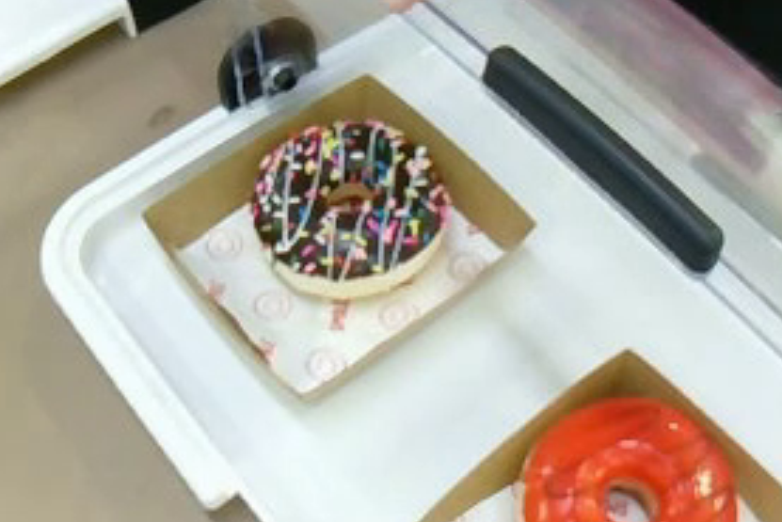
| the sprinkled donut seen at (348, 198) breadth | 8.9 cm |
